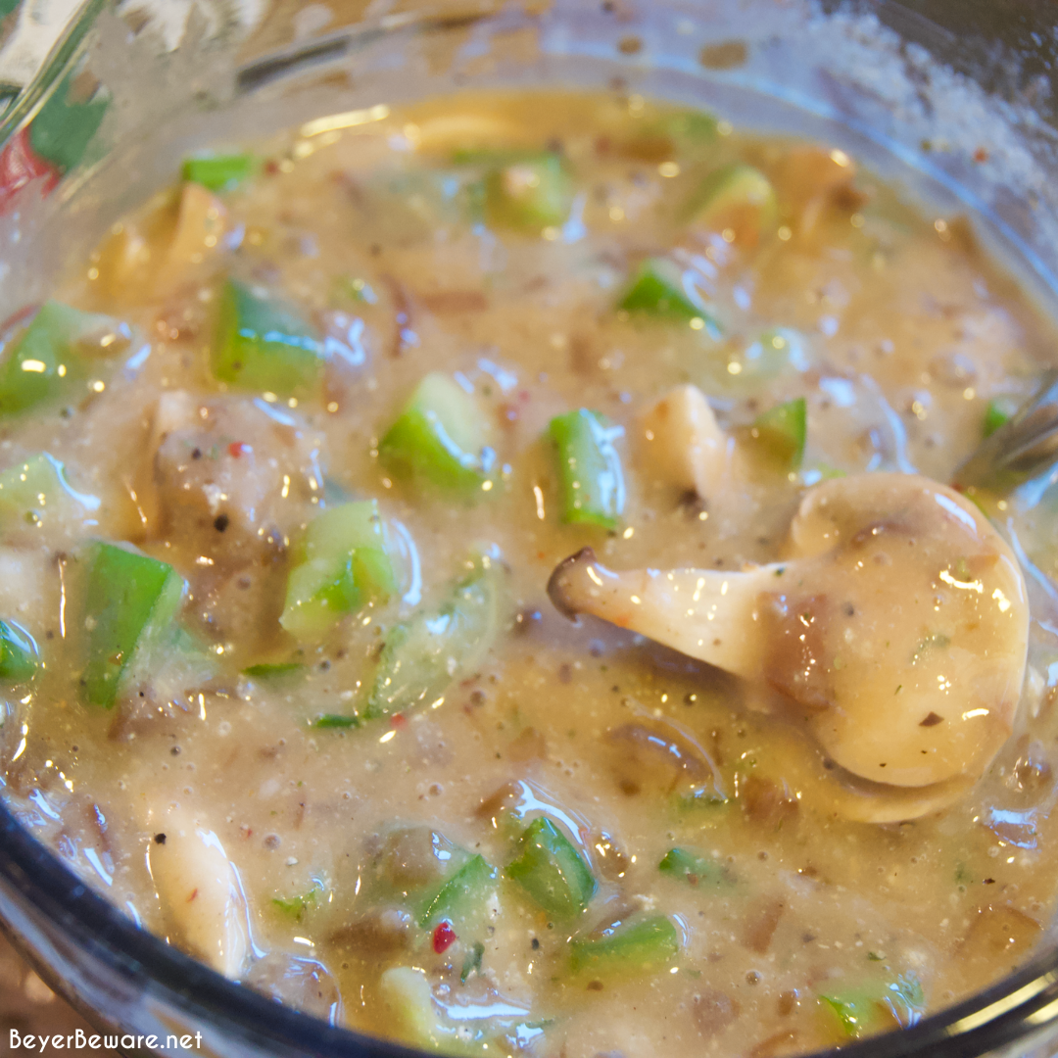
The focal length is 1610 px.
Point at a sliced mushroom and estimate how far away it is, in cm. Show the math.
Position in the image: (854, 626)
Edge pixels: (562, 563), (1023, 664)
Span in pixels = sqrt((1023 - 562)**2 + (664 - 563)**2) = 472 px
Physical span ~ 4.3 cm
Distance = focal length * physical span / span in pixels = 1610 * 4.3 / 472 = 14.7 cm
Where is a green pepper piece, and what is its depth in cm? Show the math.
Position in the image: (123, 613)
Edge pixels: (96, 704), (141, 554)
Span in pixels = sqrt((141 - 96)**2 + (704 - 554)**2) = 157 px
Physical span ~ 1.4 cm
Distance = focal length * physical span / span in pixels = 1610 * 1.4 / 157 = 14.4 cm
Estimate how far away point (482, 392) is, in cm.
16.8
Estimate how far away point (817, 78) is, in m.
0.192
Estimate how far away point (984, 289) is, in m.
0.182
